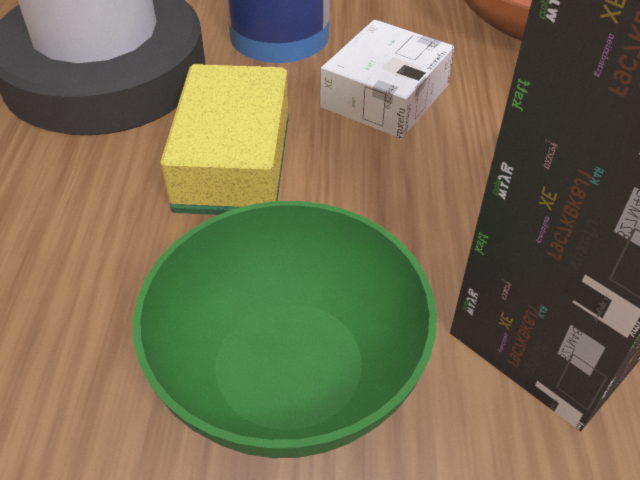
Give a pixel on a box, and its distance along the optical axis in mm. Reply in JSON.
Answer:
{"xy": [386, 77], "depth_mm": 406}

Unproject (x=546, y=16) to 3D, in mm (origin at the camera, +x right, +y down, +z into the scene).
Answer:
(64, -63, 199)

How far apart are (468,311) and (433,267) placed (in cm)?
5.1

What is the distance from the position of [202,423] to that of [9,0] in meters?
0.416

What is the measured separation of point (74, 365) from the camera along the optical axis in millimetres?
310

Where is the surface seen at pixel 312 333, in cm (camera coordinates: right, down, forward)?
(-0.3, 4.2, 31.8)

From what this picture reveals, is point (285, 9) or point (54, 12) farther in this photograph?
point (285, 9)

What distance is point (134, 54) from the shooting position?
1.354ft

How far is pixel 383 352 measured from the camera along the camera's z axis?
0.301 metres

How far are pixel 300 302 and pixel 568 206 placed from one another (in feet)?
0.456

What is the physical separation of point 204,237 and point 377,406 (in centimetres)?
10.4

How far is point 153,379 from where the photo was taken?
9.99 inches

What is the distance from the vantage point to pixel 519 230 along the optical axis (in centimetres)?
25.2

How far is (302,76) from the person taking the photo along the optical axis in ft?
1.504

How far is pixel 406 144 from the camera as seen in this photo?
16.25 inches

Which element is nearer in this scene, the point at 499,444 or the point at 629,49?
the point at 629,49

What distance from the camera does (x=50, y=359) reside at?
0.313 m

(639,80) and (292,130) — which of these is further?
(292,130)
